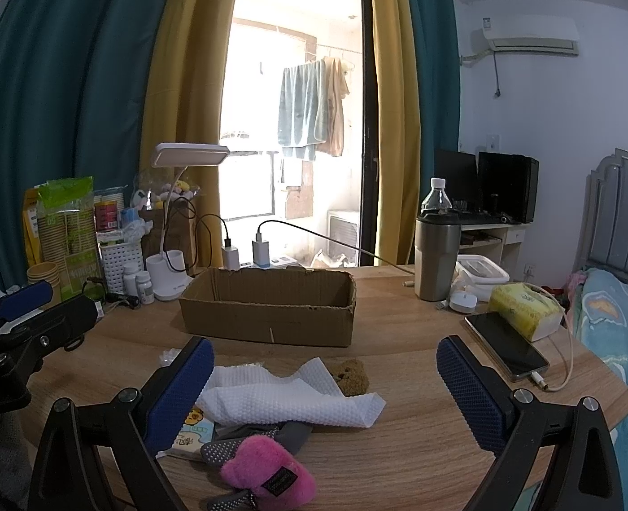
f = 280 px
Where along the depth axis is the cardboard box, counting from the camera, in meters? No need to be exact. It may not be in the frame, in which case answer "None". 0.35 m
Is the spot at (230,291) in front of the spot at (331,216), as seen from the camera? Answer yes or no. yes
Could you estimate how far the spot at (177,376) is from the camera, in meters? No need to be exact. 0.08 m
